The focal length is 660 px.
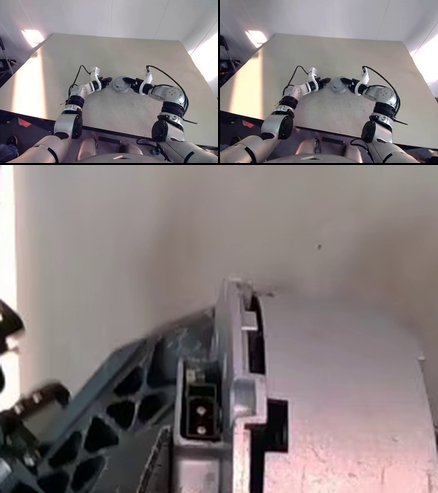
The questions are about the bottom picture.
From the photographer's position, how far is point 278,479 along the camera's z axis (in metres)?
0.078

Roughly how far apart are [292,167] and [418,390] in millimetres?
117

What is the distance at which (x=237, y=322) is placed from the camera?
9.9 centimetres

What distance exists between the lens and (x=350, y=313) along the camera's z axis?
0.100m

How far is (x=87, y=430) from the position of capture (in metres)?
0.167

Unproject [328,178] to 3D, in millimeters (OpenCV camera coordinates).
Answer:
(29, -40, 175)

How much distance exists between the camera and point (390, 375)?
9.0 centimetres

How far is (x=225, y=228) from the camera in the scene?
0.222 metres

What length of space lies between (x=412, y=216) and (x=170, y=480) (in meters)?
0.089

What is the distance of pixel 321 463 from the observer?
0.079m

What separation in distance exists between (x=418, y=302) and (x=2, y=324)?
0.514ft

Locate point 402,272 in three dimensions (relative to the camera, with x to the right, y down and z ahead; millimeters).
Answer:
(41, -13, 147)

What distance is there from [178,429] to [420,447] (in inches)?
1.29

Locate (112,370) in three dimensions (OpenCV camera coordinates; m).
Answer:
(-0.027, 0.010, 0.164)

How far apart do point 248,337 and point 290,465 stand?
0.99 inches

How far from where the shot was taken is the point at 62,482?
172 mm

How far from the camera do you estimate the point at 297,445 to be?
80 mm

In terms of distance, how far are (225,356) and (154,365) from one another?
0.058 m
